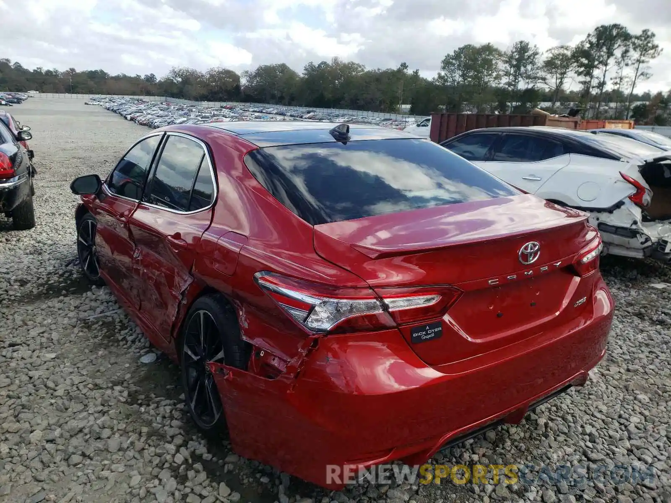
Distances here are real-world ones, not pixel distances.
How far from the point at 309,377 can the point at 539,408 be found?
1833mm

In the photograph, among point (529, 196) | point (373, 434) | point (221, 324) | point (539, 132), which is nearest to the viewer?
point (373, 434)

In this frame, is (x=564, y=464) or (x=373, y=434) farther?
(x=564, y=464)

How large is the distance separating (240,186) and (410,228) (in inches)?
34.2

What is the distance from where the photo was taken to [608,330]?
2.46 metres

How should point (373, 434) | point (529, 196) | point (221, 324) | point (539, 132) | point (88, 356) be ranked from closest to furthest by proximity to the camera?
point (373, 434)
point (221, 324)
point (529, 196)
point (88, 356)
point (539, 132)

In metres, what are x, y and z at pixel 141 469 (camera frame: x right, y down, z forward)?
(-0.95, 1.07, 2.42)

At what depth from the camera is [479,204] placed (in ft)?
7.67

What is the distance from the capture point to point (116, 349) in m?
3.62

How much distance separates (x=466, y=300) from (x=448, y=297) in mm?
99

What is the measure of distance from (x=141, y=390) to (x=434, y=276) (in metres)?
2.20

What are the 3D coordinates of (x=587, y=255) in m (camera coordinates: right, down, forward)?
(1.18, 0.02, 2.31)

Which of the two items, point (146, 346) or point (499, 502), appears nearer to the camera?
point (499, 502)

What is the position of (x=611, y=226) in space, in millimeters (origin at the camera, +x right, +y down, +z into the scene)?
(2814, -250, 5016)

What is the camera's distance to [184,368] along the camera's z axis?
2.73 meters

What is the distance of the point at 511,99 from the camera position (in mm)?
76125

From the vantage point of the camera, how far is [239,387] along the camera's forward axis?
1999 millimetres

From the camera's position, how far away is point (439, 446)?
1.89 metres

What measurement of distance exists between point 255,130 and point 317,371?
1.62 meters

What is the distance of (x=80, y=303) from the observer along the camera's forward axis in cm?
440

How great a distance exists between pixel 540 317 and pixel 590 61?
79.0 metres

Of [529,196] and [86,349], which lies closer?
[529,196]

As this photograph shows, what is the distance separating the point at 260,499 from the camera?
2.22 m
